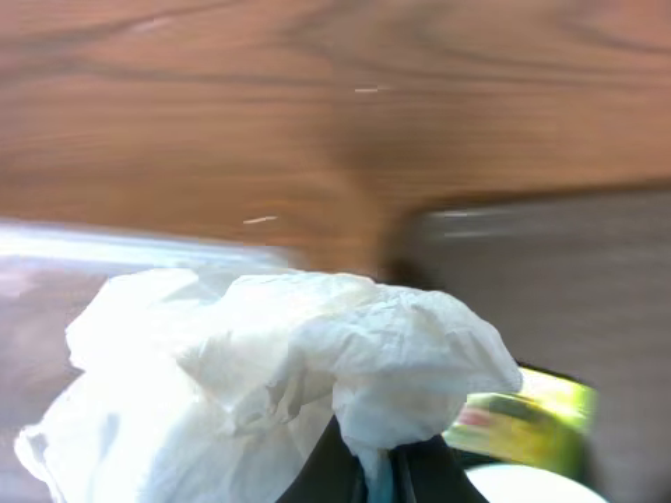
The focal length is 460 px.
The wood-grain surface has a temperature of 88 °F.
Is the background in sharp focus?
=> No, the background looks blurry.
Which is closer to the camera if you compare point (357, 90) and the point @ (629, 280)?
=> The point @ (629, 280)
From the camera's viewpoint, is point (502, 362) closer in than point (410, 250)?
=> Yes
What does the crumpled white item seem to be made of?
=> It seems to be made of thin tissue paper or a similar soft sheet material.
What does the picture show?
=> A dark gripper holds a crumpled white piece of thin material above a brown wood-grain surface, with a dark grey flat object and a small yellow-green item nearby.
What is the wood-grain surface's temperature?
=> The wood-grain surface's temperature is 88 °F.
